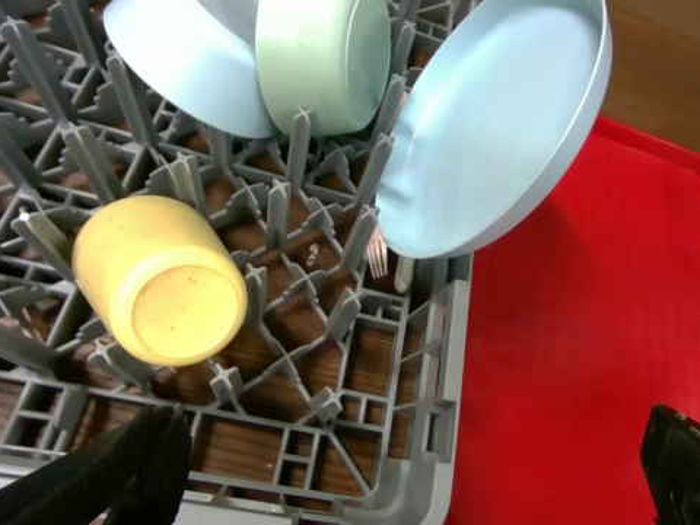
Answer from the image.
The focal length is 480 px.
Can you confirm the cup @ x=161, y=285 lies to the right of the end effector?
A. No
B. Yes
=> A. No
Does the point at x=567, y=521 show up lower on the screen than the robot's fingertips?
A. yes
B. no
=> A. yes
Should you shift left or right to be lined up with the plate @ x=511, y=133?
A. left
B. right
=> B. right
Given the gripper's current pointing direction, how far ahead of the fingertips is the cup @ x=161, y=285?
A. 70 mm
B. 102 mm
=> B. 102 mm
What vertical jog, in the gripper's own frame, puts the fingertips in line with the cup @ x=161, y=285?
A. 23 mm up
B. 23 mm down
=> B. 23 mm down
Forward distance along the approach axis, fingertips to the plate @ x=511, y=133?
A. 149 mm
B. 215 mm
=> B. 215 mm
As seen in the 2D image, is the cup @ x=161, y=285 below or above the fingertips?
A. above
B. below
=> A. above
